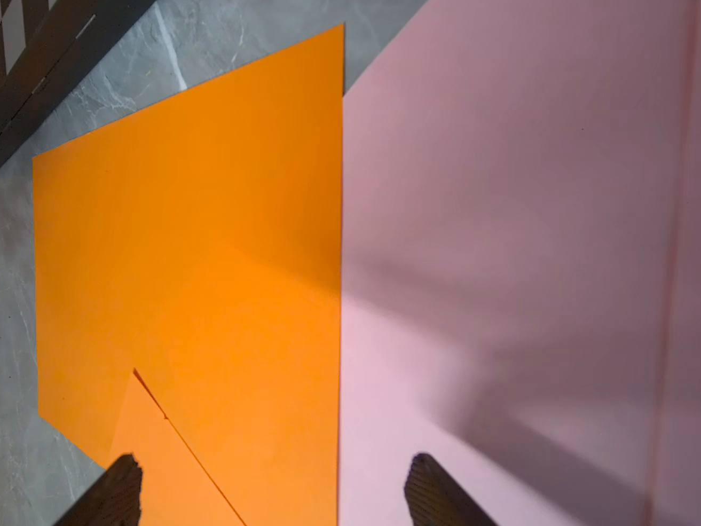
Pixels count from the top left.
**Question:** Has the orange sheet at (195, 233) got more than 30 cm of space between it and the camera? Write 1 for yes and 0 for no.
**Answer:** 0

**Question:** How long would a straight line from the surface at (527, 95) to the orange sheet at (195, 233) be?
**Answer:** 13.9 cm

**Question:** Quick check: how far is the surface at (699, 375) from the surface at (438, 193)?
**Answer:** 6.8 cm

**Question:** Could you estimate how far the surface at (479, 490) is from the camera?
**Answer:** 11.4 cm

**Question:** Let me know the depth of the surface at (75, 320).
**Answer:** 23.0 cm

